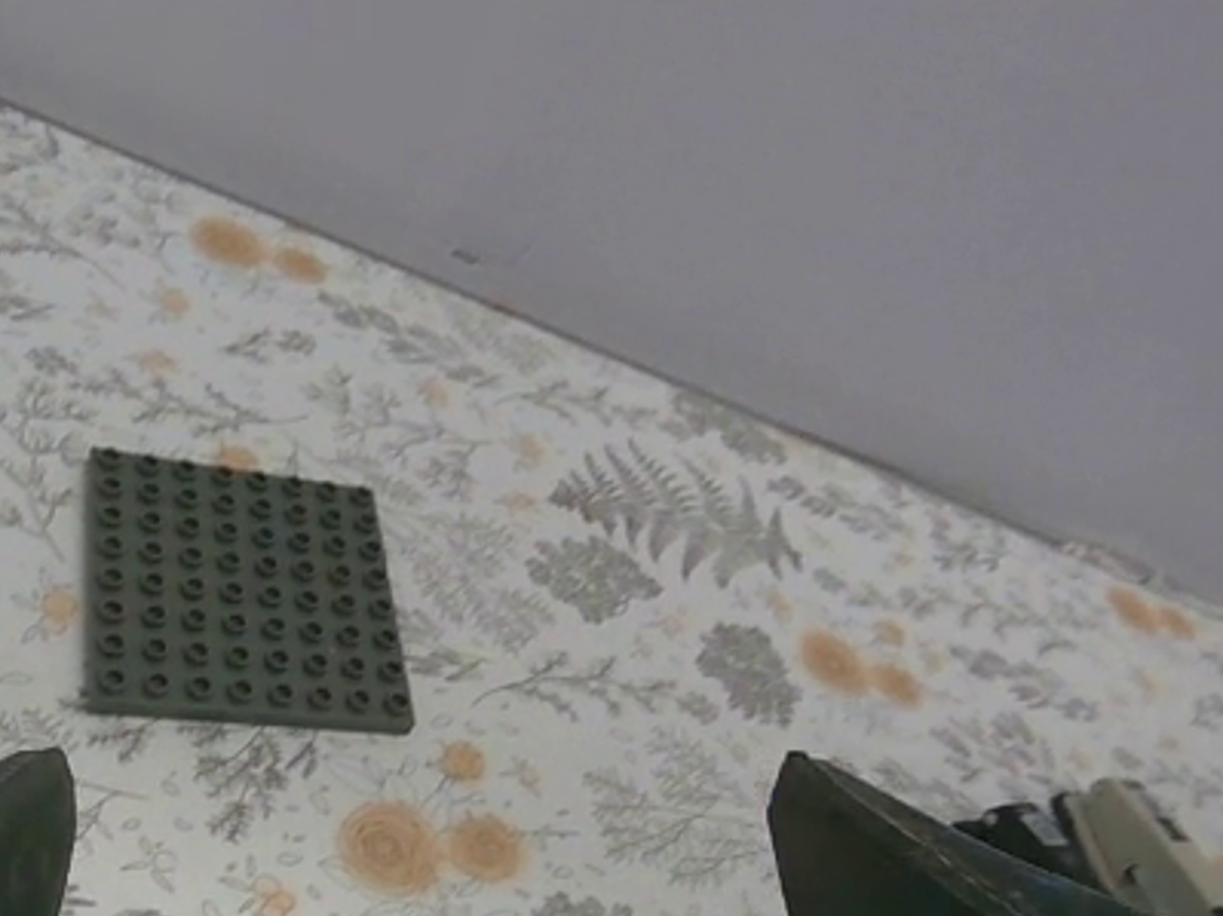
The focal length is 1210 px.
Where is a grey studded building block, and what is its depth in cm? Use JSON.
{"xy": [237, 589], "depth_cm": 48.6}
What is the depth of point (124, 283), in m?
0.587
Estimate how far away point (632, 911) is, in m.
0.480
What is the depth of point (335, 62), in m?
0.631
